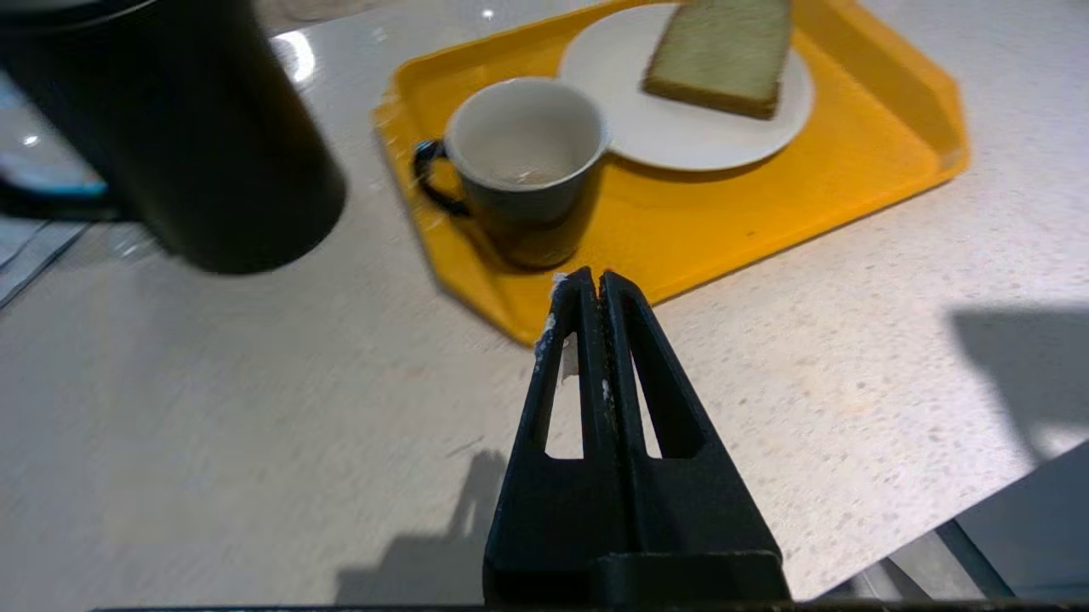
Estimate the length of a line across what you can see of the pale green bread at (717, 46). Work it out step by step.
Actual size ≈ 10.9 cm
Edges: (663, 34), (786, 62)
Size in the image = √((786 - 663)² + (62 - 34)²) = 126 px
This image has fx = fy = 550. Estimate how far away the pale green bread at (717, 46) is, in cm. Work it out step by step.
Depth = focal length · actual size / size in the image = 550 · 10.9 / 126 = 47.6 cm
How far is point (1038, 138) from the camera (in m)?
0.450
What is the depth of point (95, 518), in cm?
30.8
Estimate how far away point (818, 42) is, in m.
0.524
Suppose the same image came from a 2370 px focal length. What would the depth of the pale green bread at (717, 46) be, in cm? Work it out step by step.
Depth = focal length · actual size / size in the image = 2370 · 10.9 / 126 = 205.0 cm
